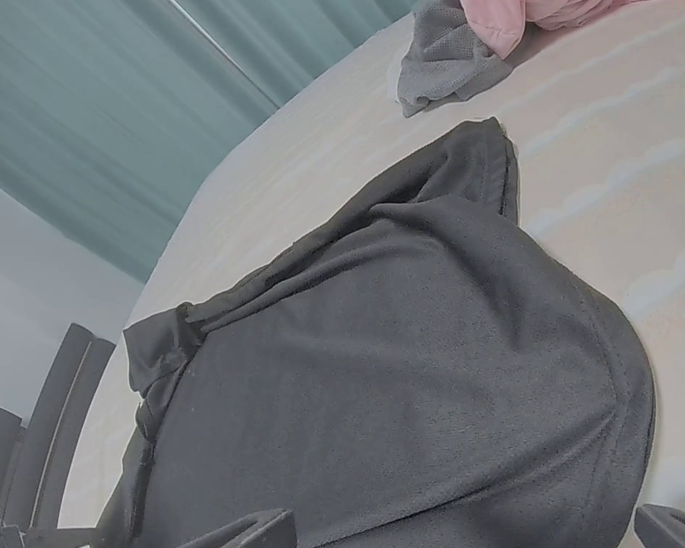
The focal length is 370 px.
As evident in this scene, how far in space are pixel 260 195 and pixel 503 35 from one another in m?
0.47

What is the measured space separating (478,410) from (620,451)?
0.210ft

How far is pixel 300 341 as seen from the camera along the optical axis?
0.29m

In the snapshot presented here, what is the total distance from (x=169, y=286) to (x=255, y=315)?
538 mm

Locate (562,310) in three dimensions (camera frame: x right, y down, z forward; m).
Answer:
(0.095, 0.014, 0.143)

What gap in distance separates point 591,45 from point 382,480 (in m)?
0.40

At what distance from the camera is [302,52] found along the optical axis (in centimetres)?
149.4

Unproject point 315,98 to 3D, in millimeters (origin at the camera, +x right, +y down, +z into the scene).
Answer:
(-84, -448, 956)

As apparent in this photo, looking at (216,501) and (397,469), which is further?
(216,501)

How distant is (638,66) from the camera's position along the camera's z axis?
215 millimetres

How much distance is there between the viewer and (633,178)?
0.539 feet

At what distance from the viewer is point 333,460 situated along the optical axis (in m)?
0.20

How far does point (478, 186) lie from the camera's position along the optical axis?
23.6 cm

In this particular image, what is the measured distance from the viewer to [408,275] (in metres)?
0.24

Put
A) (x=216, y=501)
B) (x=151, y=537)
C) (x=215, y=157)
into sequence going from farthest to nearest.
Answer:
1. (x=215, y=157)
2. (x=151, y=537)
3. (x=216, y=501)

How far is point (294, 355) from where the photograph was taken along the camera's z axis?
288 mm

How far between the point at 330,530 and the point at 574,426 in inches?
5.08

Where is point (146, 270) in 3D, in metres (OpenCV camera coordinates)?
(-1.341, -0.052, 2.547)

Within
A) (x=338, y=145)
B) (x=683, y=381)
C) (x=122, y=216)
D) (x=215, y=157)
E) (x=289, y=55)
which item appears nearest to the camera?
(x=683, y=381)

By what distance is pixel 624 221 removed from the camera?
155 mm

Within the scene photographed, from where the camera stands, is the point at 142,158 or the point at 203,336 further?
the point at 142,158

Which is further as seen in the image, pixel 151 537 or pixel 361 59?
pixel 361 59

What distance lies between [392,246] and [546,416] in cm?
17.3
